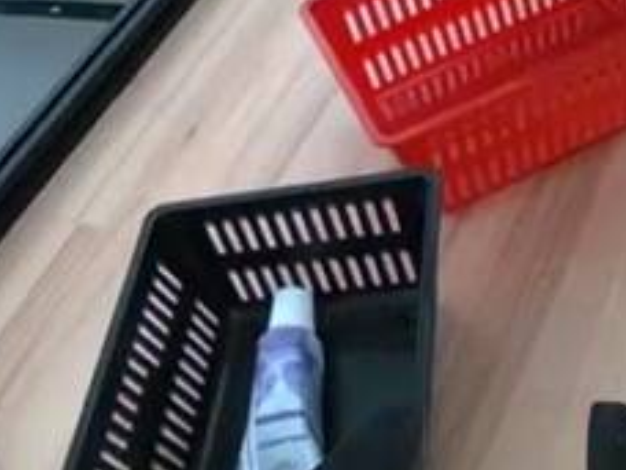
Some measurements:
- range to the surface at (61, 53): 90.2 in
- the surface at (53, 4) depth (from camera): 97.3 in
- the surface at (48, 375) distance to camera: 15.1 in
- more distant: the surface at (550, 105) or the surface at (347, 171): the surface at (347, 171)
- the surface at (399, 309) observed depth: 13.2 in
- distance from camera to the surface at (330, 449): 12.1 in
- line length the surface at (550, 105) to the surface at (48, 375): 9.1 in
